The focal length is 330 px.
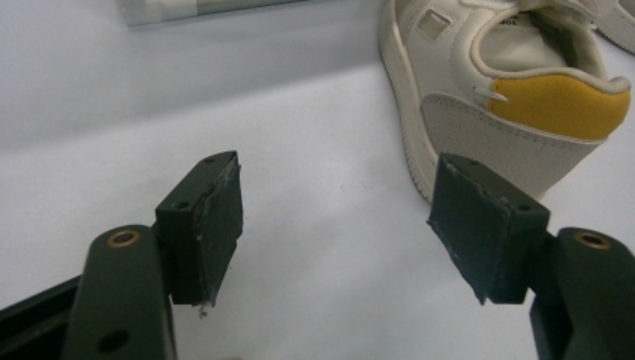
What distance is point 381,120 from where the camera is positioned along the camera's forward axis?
0.551ft

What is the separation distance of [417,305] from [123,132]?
5.47 inches

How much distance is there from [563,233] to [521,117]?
0.164 ft

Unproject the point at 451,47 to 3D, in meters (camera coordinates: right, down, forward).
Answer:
(0.052, -0.052, 0.126)

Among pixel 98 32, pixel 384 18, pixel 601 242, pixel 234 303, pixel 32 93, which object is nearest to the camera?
pixel 601 242

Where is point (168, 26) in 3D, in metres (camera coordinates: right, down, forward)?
(-0.078, -0.081, 0.169)

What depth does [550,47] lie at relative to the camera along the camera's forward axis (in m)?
0.134

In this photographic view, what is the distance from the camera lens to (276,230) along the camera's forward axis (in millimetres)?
129

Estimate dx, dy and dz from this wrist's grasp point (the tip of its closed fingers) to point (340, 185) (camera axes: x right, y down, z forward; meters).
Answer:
(0.006, 0.007, 0.037)

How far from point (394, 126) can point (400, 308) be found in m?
0.088

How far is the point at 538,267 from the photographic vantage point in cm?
7.1

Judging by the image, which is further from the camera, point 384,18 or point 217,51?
point 384,18

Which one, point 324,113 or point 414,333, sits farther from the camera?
point 324,113

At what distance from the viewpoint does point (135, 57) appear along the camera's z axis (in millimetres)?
155

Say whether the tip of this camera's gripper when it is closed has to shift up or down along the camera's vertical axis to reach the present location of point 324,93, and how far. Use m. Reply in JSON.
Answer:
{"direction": "up", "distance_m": 0.040}

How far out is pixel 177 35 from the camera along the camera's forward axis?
167 mm

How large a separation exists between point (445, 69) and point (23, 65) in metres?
0.180

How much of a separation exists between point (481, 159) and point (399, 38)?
0.309ft

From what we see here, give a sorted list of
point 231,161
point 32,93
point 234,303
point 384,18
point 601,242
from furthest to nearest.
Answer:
1. point 384,18
2. point 32,93
3. point 234,303
4. point 231,161
5. point 601,242

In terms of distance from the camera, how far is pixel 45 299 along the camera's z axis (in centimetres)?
6.2

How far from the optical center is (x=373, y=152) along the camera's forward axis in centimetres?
15.7

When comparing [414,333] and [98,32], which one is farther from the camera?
[98,32]

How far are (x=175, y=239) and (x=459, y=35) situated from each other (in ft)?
0.403

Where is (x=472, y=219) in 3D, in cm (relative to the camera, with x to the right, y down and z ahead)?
(3.9, 1.0, 8.3)

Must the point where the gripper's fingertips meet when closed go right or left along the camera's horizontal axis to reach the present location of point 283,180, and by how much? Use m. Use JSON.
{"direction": "left", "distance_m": 0.019}

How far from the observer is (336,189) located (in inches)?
5.65

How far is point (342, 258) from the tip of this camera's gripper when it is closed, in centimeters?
4.2
